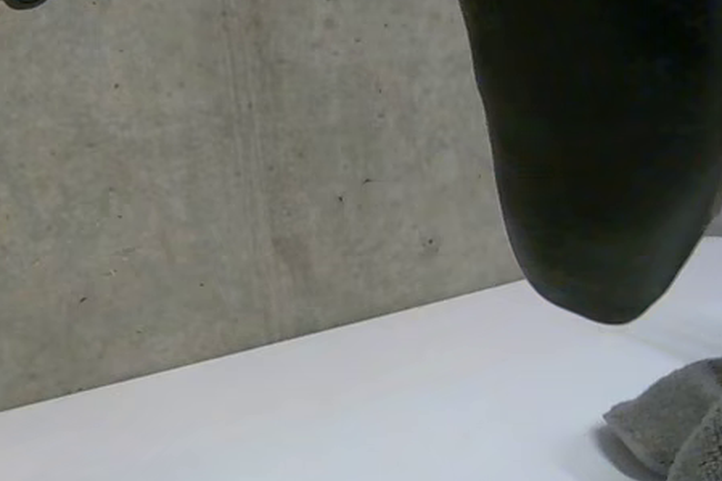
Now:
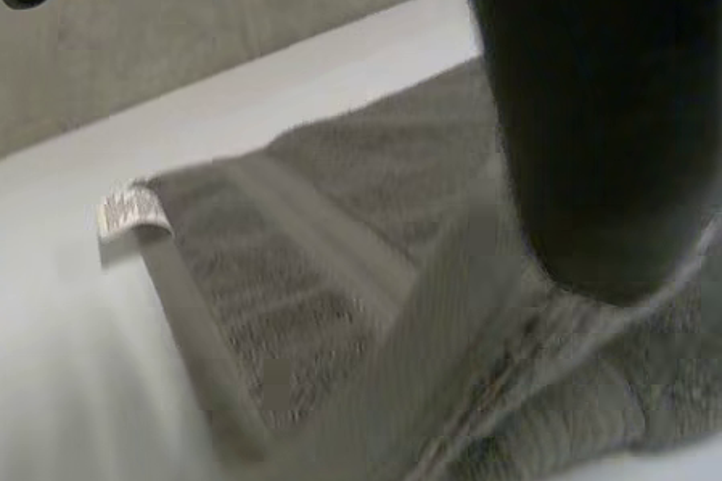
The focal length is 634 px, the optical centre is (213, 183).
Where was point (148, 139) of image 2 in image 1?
[142, 447]
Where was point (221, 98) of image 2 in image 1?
[226, 404]
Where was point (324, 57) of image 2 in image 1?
[339, 372]
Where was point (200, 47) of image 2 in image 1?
[219, 325]
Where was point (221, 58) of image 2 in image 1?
[238, 338]
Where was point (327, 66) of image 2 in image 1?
[339, 393]
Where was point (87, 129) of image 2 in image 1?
[89, 397]
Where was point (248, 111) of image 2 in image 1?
[246, 445]
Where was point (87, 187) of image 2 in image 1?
out of view
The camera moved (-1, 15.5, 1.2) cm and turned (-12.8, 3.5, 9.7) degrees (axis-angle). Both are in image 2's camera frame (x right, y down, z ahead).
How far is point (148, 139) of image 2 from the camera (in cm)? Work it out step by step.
Match in image 1: (142, 447)
Lens distortion: small
Corrected for the turn = (142, 447) rotated by (12.8, -3.5, -9.7) degrees = (140, 305)
Disparity in y = 305 − 139 = 166 px
Pixels from centre = 305 − 183 = 122 px
Depth = (focal length × move down − pixels from centre × move ahead) / disparity = (634 × 15.5 − 122 × 1.2) / 166 = (9827 − 146.4) / 166 = 9680.6 / 166 = 58.3 cm
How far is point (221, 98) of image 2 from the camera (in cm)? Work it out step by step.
Match in image 1: (226, 404)
Lens distortion: small
Corrected for the turn = (226, 404) rotated by (12.8, -3.5, -9.7) degrees = (211, 253)
Disparity in y = 253 − 98 = 155 px
Pixels from centre = 253 − 183 = 70 px
Depth = (focal length × move down − pixels from centre × move ahead) / disparity = (634 × 15.5 − 70 × 1.2) / 155 = (9827 − 84) / 155 = 9743 / 155 = 62.9 cm
